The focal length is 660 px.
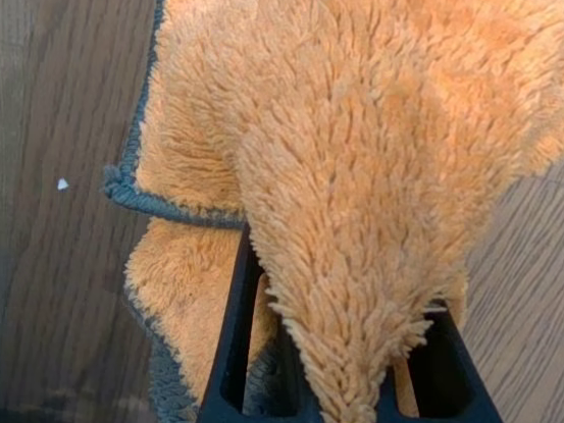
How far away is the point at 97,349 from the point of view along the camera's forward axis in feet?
1.53

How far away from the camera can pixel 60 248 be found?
1.439ft

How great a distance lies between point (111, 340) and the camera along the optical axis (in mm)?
464

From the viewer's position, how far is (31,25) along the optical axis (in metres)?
0.39

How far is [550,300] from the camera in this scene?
450mm

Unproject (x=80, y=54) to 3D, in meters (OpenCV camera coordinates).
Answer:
(-0.123, -0.095, 0.391)

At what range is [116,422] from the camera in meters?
0.49

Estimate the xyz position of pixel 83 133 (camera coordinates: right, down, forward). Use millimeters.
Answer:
(-127, -50, 408)

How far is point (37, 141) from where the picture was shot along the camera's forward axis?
0.41 m

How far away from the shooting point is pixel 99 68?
15.52 inches

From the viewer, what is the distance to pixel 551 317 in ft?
1.49

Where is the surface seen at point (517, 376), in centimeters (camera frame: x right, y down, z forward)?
(17.1, 12.1, 47.4)
